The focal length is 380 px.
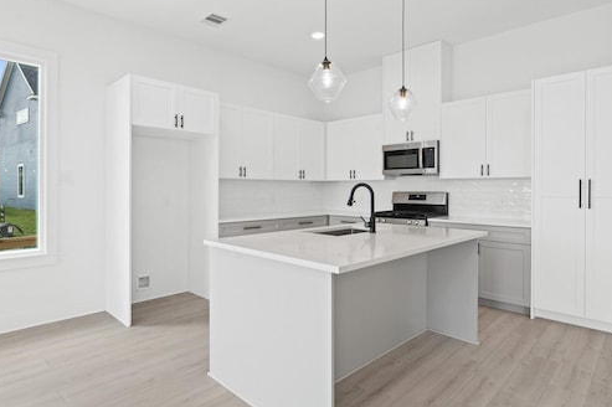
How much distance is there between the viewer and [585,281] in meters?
3.48

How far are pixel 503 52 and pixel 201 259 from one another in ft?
13.7

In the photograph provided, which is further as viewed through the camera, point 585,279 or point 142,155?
point 142,155

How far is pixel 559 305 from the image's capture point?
3.62 meters

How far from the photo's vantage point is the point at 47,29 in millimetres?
3359

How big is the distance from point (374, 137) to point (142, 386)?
3975 mm

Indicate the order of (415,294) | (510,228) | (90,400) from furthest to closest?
(510,228)
(415,294)
(90,400)

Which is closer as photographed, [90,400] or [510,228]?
[90,400]

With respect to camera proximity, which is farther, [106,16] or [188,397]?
[106,16]

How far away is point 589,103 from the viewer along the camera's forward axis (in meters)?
3.37

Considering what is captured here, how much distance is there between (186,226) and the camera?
4.59m

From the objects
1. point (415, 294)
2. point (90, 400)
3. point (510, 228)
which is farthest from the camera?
point (510, 228)

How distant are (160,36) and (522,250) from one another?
4412mm

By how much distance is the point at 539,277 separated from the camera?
371 cm

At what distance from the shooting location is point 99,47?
3705 mm

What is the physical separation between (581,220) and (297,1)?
323cm

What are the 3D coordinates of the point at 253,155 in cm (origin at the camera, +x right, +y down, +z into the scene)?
(-65, -60, 473)

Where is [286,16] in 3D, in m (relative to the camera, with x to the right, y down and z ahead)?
(-0.21, -1.91, 3.85)

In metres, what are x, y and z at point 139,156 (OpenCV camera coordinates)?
(-1.82, -0.51, 4.11)

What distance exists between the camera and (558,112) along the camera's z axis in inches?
139

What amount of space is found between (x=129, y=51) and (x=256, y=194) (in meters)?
2.28

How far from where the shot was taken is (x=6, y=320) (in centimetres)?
325

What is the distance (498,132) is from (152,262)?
13.3 feet
